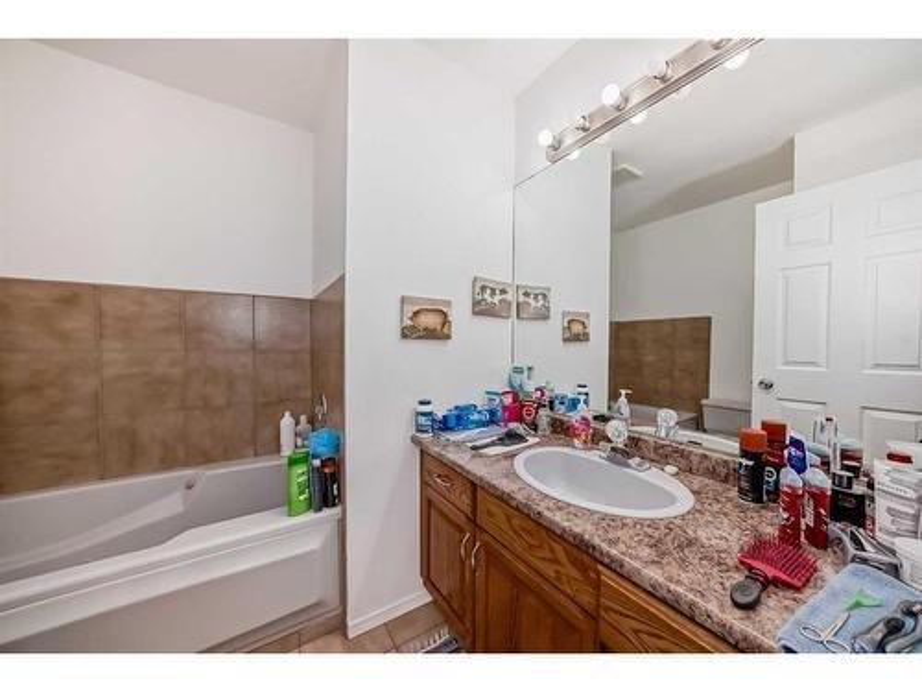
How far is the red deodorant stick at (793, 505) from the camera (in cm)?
64.8
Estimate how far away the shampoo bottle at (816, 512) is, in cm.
63.1
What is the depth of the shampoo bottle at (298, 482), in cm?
131.8
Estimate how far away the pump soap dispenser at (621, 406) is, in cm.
126.4
